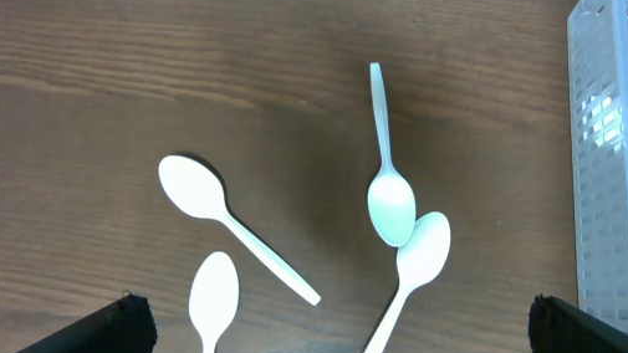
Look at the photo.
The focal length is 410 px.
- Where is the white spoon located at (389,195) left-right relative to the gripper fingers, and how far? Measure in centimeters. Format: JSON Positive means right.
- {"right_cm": 4.2}
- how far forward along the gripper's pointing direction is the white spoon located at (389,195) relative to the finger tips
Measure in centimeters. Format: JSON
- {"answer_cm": 20.9}
